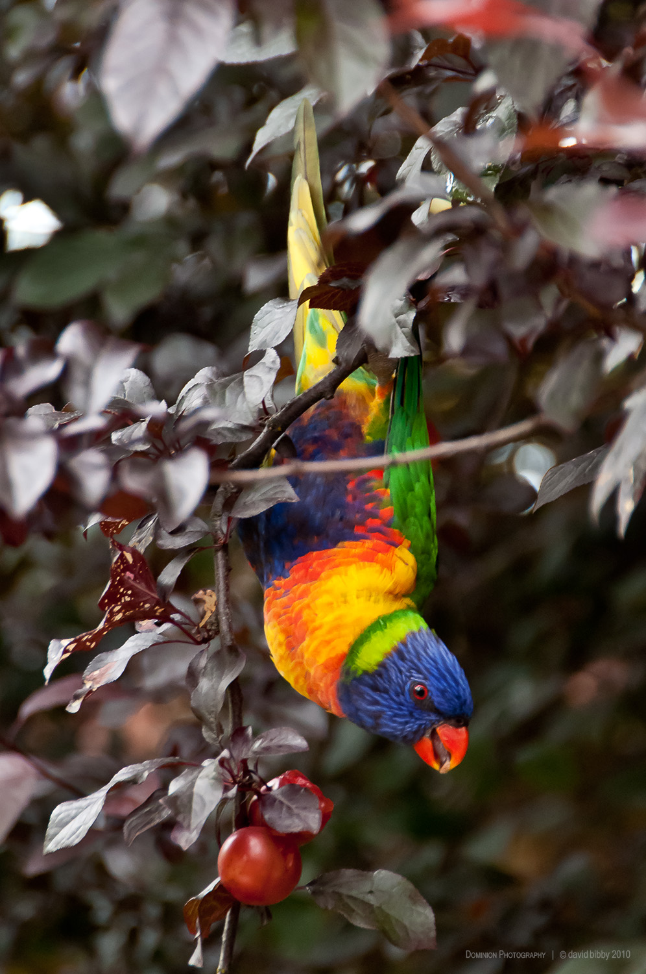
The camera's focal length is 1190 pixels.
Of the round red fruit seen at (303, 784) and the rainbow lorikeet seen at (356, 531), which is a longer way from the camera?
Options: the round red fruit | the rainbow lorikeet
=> the rainbow lorikeet
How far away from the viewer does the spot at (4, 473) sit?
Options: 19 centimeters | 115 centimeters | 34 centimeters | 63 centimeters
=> 34 centimeters
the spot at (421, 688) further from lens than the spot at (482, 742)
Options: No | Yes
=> No
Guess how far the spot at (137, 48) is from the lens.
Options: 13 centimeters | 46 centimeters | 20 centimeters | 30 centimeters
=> 30 centimeters
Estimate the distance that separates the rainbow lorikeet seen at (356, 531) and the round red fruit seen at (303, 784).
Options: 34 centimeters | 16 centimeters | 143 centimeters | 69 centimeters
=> 16 centimeters
